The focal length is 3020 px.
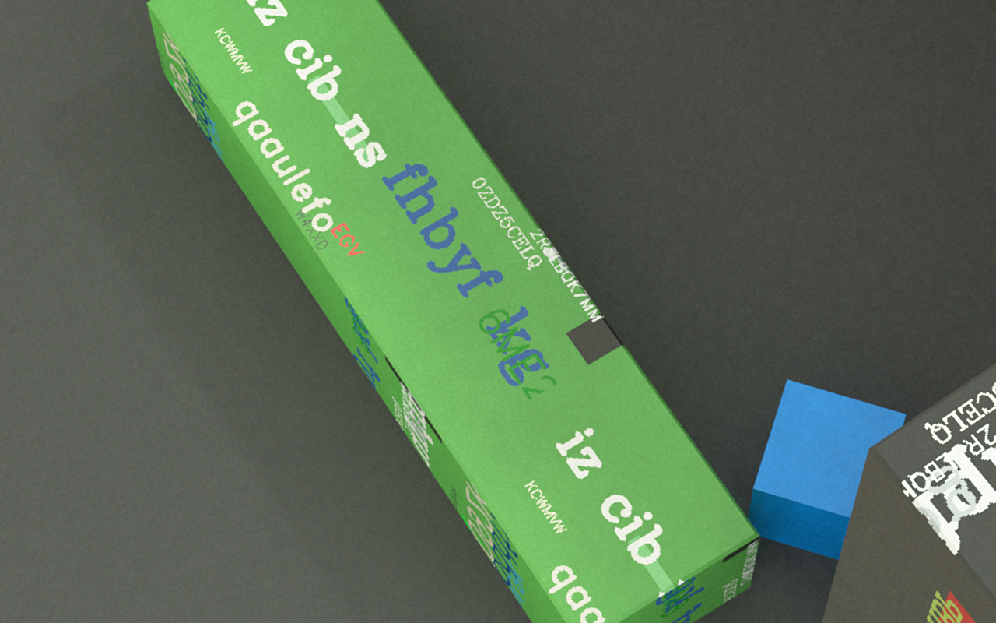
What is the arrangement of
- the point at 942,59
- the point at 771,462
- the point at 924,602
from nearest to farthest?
the point at 924,602 → the point at 771,462 → the point at 942,59

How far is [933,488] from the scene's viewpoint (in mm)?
559

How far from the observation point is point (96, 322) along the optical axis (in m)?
0.752

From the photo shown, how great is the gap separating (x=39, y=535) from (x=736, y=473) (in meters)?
0.170

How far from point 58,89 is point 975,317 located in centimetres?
24.1

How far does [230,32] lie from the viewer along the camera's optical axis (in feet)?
2.437

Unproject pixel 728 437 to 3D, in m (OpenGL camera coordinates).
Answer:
(0.056, -0.031, -0.737)

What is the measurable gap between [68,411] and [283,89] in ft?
0.313

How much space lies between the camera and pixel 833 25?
784 millimetres

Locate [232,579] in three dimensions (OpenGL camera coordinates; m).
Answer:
(-0.064, -0.064, -0.724)

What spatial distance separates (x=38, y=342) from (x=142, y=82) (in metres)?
0.077

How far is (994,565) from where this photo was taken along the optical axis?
21.77 inches

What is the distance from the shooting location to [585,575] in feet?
2.242

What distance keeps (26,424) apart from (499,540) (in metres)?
0.126

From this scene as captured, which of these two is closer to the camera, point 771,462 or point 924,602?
point 924,602

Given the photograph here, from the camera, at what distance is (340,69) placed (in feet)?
2.422

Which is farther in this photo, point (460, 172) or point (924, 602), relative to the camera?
point (460, 172)

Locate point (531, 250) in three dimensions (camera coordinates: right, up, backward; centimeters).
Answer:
(0.8, 1.5, -71.7)

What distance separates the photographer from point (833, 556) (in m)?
0.723

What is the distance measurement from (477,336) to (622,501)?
53 millimetres

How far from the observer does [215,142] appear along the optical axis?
76.4cm

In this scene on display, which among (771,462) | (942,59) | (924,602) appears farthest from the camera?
(942,59)
